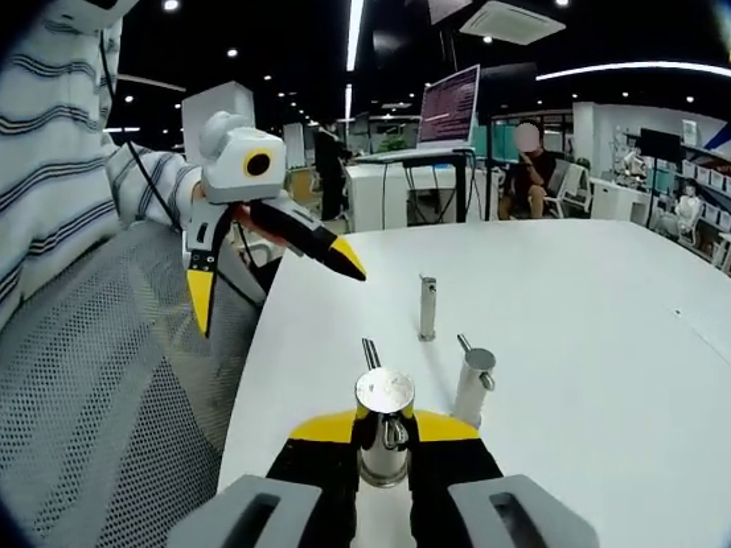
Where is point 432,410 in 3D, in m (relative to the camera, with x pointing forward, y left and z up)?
(0.186, -0.050, -0.101)

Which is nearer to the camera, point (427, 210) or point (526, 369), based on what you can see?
point (526, 369)

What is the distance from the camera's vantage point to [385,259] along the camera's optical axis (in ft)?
1.513

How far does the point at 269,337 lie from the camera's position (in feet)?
0.947

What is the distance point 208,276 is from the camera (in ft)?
0.585

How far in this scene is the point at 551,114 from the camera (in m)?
4.159

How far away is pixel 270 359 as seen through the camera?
25.4 cm

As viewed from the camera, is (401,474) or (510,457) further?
(510,457)

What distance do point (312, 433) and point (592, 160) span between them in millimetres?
6008

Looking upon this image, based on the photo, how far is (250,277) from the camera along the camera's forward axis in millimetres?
373

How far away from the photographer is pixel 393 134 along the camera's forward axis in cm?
486.2

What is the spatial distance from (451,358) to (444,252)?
26.3 cm

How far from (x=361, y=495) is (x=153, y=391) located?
0.175m

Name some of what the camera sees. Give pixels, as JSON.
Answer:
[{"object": "mesh chair", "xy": [99, 403]}]

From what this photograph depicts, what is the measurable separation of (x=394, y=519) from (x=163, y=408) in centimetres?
18.8

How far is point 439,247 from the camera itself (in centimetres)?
49.4

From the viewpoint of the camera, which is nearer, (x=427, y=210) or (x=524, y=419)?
(x=524, y=419)

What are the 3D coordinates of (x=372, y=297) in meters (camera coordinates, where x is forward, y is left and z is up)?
(0.351, -0.008, -0.030)
